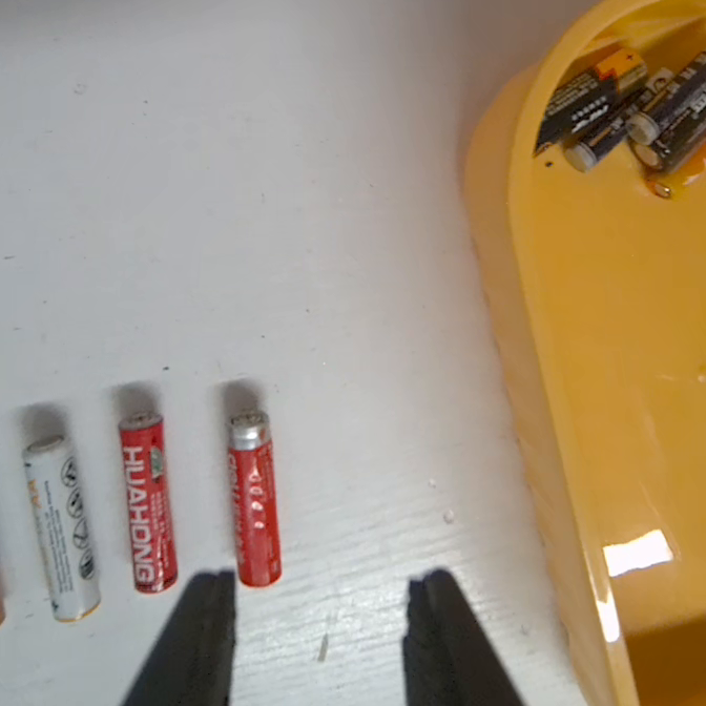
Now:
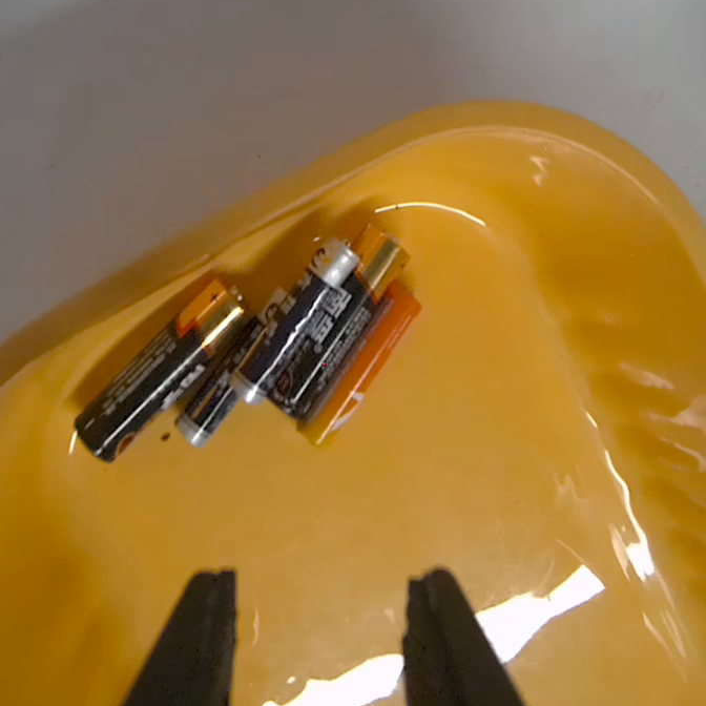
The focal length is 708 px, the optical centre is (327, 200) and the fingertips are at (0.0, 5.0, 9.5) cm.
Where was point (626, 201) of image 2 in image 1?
out of view
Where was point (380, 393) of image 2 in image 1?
out of view
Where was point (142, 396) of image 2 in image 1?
[567, 115]
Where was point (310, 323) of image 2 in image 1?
[698, 94]
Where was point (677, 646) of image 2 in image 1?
out of view
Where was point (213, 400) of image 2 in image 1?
[607, 137]
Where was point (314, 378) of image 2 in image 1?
[687, 138]
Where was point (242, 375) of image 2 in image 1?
[648, 115]
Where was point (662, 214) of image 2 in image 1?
out of view
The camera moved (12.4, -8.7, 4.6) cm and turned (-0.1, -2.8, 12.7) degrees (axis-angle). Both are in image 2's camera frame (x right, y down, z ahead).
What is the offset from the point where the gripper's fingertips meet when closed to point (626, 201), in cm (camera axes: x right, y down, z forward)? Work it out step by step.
In image 1: out of view, so can't triangulate
Depth by eye ≈ 14.1 cm
Right of the camera = (x − centre x) × depth ÷ focal length = (626 − 327) × 14.1 ÷ 708 = 6.0 cm
Down from the camera = (y − centre y) × depth ÷ focal length = (201 − 200) × 14.1 ÷ 708 = 0.0 cm
From the fingertips = (right, down, depth) − fingertips = (6.0, 0.0, 14.1) − (0.0, 5.0, 9.5) = (6.0, -5.0, 4.6) cm
Between the fingers? no
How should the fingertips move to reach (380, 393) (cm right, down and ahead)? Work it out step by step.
In image 1: out of view, so can't triangulate
Depth by eye ≈ 19.1 cm
Right of the camera ≈ 1.4 cm
Down from the camera ≈ 4.9 cm
From the fingertips = (right, down, depth) − fingertips = (1.4, 4.9, 19.1) − (0.0, 5.0, 9.5) = (1.4, -0.1, 9.6) cm
Between the fingers? no
